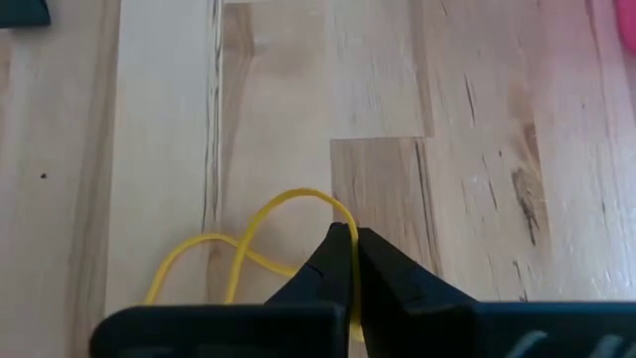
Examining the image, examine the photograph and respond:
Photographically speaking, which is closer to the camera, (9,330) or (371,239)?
(371,239)

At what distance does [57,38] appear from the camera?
136 millimetres

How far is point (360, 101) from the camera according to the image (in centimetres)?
13.6

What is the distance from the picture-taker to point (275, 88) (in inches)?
5.34

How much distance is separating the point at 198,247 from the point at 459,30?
0.472 feet

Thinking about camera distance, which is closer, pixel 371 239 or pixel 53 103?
pixel 371 239

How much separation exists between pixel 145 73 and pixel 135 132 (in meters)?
0.026

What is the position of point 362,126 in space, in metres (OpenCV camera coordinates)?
(0.016, -0.022, 0.134)

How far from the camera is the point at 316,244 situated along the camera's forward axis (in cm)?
12.6

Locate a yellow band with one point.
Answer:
[241,248]

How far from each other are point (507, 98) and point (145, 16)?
160 millimetres

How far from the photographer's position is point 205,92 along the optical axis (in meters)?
0.134

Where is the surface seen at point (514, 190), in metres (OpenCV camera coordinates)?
(0.079, 0.004, 0.132)

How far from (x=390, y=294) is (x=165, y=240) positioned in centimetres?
9.6

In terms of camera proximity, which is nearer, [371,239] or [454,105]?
[371,239]

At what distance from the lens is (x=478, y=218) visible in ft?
0.426

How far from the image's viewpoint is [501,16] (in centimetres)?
14.4

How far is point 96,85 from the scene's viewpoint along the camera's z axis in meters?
0.133
